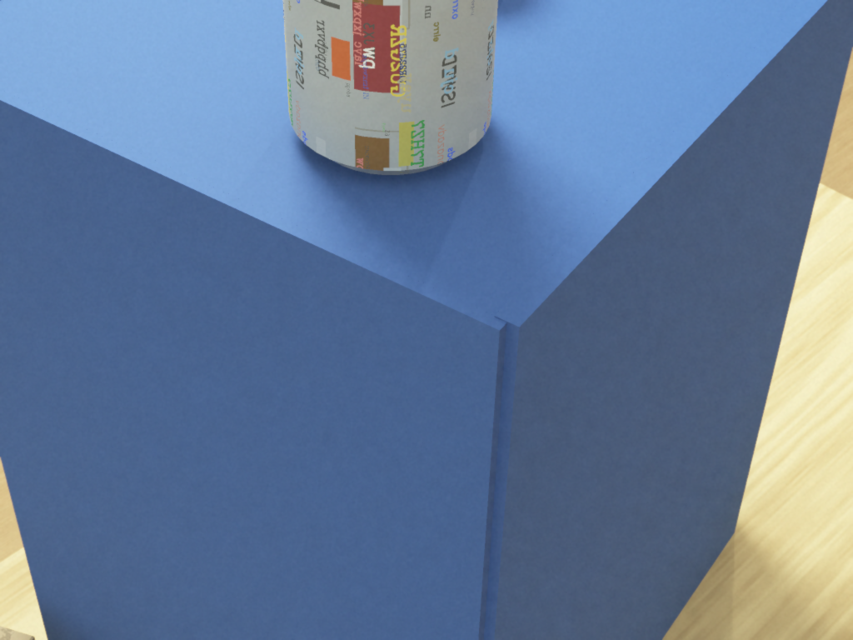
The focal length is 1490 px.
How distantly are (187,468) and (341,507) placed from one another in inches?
2.79

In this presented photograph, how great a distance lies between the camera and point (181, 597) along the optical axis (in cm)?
57.8

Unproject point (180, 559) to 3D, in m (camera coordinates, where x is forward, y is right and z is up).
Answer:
(0.560, -0.092, -0.090)

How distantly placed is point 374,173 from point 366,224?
0.023 meters

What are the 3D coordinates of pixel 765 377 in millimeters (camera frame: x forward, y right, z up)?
(667, 152, -26)

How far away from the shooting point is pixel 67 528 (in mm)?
603

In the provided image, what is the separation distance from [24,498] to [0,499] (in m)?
1.437

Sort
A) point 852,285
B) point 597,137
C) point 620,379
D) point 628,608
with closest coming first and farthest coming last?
point 597,137
point 620,379
point 628,608
point 852,285

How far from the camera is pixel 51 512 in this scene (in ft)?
1.979

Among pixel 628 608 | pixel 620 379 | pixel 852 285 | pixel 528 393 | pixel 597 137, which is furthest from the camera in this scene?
pixel 852 285

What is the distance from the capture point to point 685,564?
26.82 inches

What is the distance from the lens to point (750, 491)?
30.45 inches

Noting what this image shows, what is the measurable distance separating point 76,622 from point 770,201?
34.6 centimetres

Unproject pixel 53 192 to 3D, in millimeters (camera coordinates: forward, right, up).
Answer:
(467, -117, 40)

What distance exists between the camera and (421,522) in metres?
0.452

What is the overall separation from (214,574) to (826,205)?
21.63 inches

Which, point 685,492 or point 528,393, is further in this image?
point 685,492

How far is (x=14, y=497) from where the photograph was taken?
2.019ft

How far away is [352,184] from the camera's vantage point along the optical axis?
426 mm

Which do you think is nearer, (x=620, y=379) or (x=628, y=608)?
(x=620, y=379)

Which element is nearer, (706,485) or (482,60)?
(482,60)

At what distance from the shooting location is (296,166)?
0.432 metres

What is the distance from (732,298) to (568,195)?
15.6cm
